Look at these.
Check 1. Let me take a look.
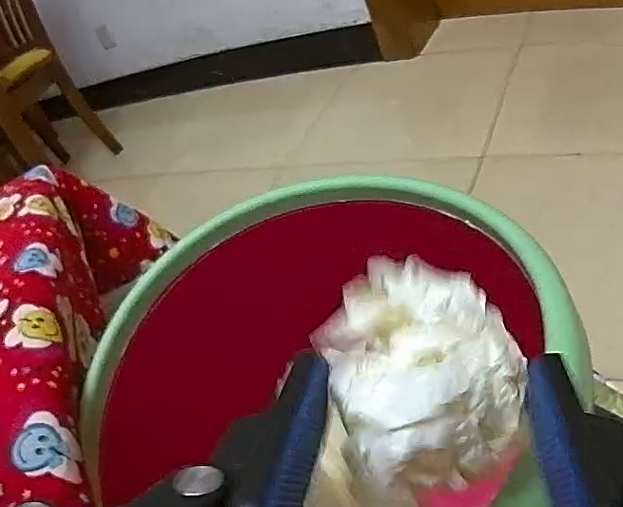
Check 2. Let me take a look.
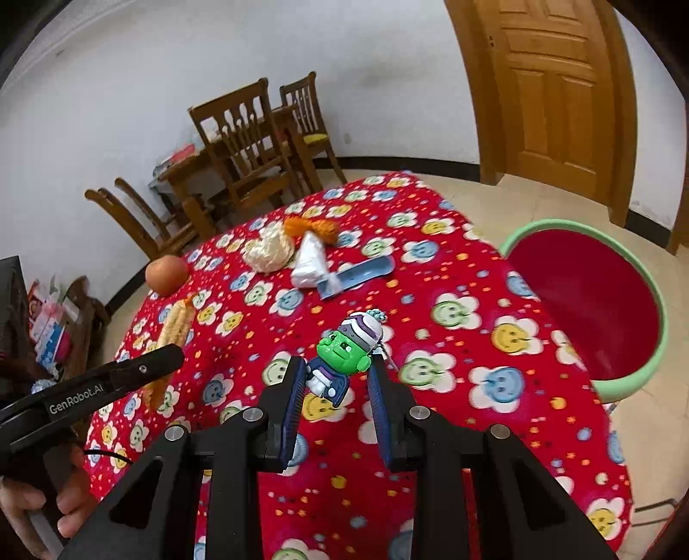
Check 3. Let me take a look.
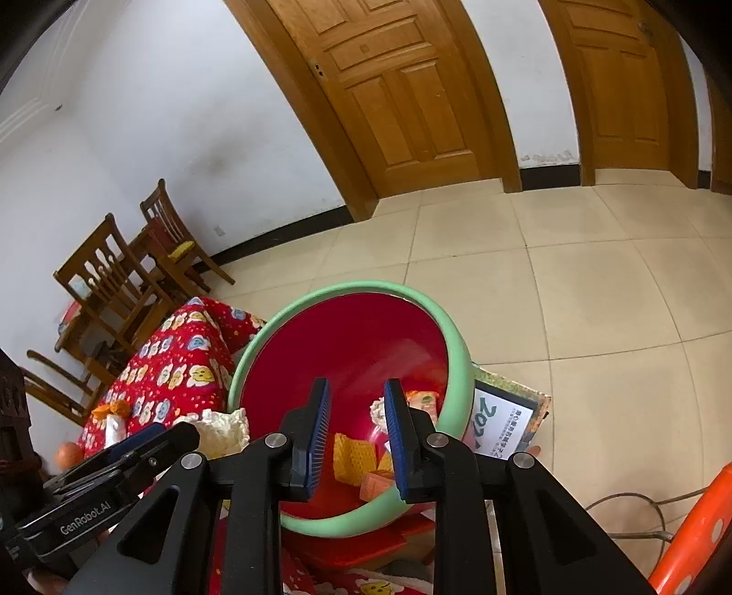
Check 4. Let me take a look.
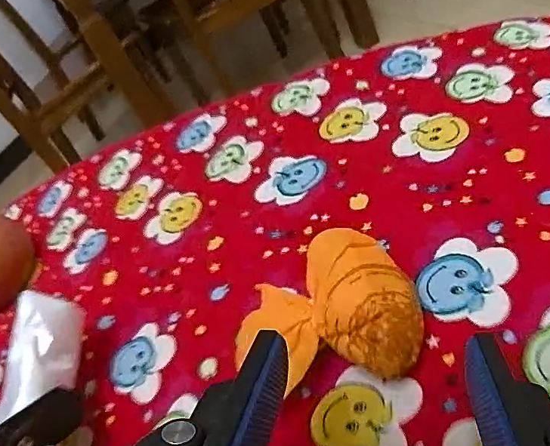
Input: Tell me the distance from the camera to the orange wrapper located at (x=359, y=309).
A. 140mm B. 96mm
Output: A
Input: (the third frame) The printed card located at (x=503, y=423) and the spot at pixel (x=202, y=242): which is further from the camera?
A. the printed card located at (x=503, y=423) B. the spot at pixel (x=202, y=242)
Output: B
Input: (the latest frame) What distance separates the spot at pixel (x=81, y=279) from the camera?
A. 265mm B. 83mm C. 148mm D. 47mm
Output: A
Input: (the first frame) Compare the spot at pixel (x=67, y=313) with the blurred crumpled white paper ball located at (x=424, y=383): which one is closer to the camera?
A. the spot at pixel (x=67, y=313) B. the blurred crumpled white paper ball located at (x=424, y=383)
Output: B
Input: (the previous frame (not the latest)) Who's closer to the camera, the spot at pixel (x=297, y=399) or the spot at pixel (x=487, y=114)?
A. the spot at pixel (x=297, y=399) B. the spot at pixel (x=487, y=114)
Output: A
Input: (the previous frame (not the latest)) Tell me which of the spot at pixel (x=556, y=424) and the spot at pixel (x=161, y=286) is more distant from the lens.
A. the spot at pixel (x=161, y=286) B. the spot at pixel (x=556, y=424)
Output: A
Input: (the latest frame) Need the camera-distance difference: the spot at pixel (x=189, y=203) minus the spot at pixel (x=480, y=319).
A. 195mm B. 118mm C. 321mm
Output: B
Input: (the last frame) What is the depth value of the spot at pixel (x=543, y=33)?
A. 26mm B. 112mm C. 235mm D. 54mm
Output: C
